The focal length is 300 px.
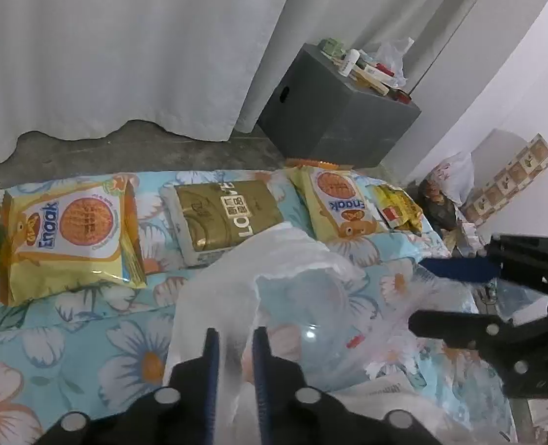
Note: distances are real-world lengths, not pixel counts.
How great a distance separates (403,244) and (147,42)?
0.850 metres

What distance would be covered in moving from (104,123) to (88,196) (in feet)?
2.905

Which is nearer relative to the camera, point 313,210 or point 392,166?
point 313,210

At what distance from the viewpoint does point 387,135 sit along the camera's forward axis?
1229 mm

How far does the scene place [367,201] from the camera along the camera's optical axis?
0.326m

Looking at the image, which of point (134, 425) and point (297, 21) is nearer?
point (134, 425)

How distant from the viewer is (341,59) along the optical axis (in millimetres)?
978

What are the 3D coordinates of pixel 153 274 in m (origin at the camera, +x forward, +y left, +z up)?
(0.169, 0.072, -0.030)

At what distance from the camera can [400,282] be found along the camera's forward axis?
24.3cm

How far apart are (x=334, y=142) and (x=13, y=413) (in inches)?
44.32

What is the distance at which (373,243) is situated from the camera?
250 mm

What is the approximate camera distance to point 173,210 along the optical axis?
7.74 inches

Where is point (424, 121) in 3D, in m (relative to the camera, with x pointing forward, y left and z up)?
(1.326, -0.756, 0.519)

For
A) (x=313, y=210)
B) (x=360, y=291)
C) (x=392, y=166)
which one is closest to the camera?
(x=360, y=291)

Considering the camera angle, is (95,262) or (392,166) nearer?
(95,262)

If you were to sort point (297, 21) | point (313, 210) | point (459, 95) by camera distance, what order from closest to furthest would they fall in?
1. point (313, 210)
2. point (297, 21)
3. point (459, 95)

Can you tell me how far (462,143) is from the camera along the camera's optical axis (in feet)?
4.676

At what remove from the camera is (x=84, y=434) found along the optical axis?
5.0cm

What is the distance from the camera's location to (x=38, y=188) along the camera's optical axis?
0.569 feet

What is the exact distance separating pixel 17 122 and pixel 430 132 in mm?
1688

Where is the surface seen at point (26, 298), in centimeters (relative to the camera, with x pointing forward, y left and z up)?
(12.2, 13.6, -3.8)

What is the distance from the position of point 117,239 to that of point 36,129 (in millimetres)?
943

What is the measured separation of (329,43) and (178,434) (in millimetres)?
1251
